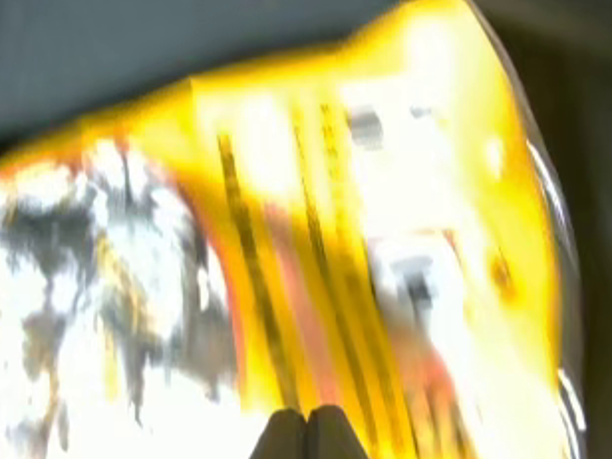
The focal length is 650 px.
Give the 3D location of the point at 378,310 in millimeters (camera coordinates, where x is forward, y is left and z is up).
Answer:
(147, -16, -18)

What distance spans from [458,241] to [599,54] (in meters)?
0.056

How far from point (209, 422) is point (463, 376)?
0.058 metres

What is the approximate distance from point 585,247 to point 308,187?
0.241 ft

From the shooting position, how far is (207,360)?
0.476 ft

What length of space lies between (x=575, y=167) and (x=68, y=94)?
0.431 feet

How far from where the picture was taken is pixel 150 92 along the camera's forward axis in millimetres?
166

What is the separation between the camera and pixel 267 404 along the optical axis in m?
0.143

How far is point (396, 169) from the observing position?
0.145 m

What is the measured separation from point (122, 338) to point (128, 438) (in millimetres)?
24

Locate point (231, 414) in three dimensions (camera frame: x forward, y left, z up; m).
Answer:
(0.145, 0.017, -0.041)

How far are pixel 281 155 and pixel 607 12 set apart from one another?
81mm

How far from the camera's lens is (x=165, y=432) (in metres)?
0.148

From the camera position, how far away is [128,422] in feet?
0.491

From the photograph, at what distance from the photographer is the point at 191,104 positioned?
148 millimetres

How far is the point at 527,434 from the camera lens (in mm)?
147

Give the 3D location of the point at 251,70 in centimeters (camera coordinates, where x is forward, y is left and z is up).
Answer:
(16.1, 1.4, 4.0)

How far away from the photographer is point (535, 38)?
150mm
